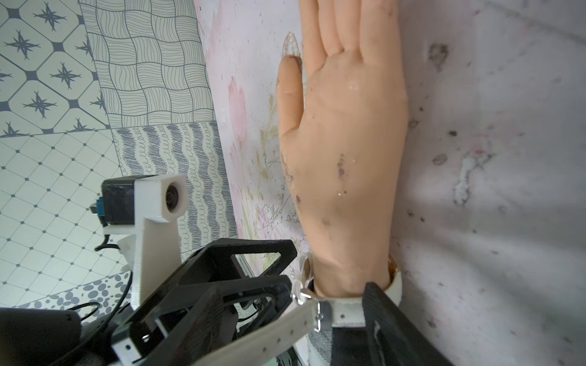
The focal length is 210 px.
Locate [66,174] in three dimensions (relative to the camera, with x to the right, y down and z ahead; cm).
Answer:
(-53.0, -1.1, 48.5)

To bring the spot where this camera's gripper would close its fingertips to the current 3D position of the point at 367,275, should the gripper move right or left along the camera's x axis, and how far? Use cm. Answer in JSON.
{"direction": "right", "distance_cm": 3.8}

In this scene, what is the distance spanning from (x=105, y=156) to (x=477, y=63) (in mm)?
691

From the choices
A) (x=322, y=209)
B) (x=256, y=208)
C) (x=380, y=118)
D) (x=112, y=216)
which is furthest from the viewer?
(x=256, y=208)

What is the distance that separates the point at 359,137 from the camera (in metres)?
0.087

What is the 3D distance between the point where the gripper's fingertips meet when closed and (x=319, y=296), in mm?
24

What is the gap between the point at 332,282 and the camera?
0.108m

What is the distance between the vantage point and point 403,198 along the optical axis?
0.111 meters

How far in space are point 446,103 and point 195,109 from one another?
0.637 meters

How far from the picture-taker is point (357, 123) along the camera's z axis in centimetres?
8.6

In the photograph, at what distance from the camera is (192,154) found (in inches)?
23.82

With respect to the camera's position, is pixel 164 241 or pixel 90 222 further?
pixel 90 222

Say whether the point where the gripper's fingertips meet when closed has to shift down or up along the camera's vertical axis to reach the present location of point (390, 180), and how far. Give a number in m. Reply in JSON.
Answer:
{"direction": "up", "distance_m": 0.050}

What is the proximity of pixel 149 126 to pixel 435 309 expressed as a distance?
0.664 meters

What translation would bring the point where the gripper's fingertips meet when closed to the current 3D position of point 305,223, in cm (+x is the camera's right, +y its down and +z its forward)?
(0.8, -2.7, 2.0)

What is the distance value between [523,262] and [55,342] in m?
0.255

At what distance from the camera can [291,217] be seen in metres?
0.250

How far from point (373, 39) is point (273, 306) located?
0.476ft

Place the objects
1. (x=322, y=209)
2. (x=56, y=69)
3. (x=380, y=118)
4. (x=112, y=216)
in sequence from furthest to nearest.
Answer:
(x=56, y=69)
(x=112, y=216)
(x=322, y=209)
(x=380, y=118)

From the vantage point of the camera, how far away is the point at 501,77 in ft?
0.225

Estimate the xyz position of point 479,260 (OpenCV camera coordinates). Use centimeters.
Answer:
(7.9, 3.2, 8.5)

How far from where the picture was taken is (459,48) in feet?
0.253

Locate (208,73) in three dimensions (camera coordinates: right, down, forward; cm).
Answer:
(-21.5, -26.1, 54.3)

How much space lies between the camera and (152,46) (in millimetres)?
540

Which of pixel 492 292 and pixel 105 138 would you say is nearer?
pixel 492 292

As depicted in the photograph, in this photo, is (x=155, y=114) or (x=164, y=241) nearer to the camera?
(x=164, y=241)

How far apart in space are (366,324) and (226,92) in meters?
0.426
